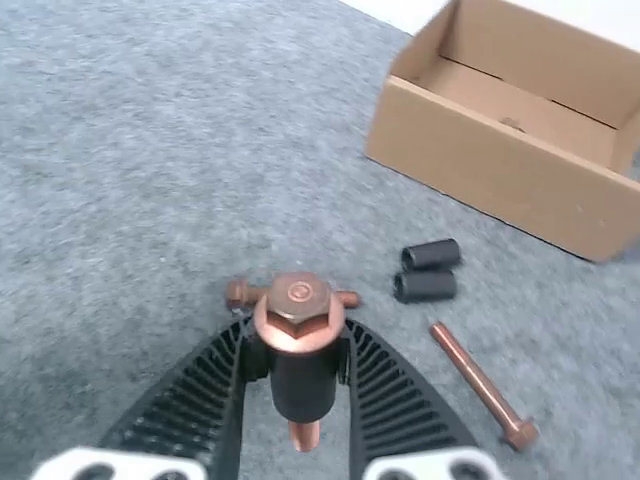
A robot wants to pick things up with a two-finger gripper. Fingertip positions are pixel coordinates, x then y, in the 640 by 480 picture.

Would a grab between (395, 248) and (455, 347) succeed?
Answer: No

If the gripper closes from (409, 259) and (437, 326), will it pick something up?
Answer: No

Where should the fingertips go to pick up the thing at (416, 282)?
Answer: [[359, 280], [483, 301]]

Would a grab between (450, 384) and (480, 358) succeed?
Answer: Yes

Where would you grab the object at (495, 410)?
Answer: [[453, 397], [495, 368]]

